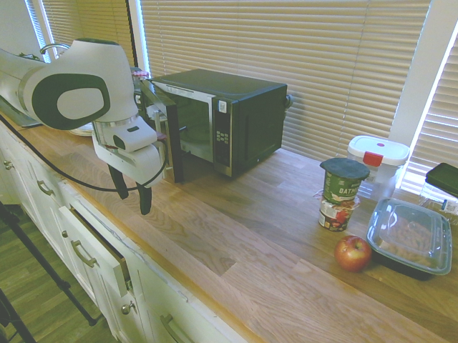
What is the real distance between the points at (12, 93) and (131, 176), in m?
0.23
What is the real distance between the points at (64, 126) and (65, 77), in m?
0.07
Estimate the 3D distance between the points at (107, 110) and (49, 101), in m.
0.09
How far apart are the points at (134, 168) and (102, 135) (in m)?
0.08
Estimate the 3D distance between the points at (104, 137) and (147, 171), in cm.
10.0
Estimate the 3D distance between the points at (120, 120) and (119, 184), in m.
0.19
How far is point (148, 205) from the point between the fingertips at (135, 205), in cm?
5.6
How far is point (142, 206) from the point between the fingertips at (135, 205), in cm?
5.7
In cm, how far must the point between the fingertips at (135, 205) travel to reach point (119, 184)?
5.9
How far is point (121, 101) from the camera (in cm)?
49.6
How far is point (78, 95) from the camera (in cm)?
42.1
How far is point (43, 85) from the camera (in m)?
0.40
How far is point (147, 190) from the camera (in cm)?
58.6
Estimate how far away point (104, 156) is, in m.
0.61
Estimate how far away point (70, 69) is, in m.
0.42
